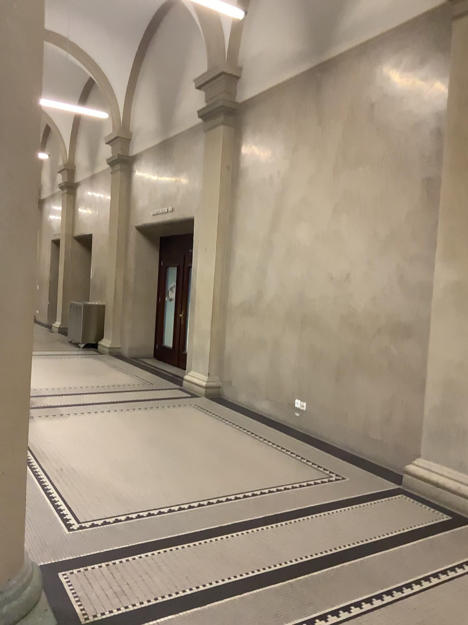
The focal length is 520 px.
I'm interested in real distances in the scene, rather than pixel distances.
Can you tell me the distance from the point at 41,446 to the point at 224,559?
2561 millimetres

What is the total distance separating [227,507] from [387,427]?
6.39 feet

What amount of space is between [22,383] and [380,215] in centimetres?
377

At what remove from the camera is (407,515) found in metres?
3.90

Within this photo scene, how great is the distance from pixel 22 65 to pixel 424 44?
3.76m

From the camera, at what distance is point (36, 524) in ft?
10.9

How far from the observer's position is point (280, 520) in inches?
144

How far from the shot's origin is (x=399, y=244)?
482cm

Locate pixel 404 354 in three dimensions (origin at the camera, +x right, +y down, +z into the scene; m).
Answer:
(1.58, 0.45, 4.80)

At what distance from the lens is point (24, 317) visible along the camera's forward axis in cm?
224

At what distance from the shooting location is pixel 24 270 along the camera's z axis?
222 centimetres

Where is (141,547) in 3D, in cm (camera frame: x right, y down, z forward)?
(-55, 145, 313)

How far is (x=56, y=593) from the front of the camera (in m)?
2.57

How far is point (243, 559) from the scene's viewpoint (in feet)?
10.1

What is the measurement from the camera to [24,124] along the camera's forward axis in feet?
7.15

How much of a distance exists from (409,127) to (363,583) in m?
3.77

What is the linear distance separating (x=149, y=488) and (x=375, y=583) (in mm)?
1824

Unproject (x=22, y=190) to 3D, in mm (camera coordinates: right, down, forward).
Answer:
(-882, -481, 2170)
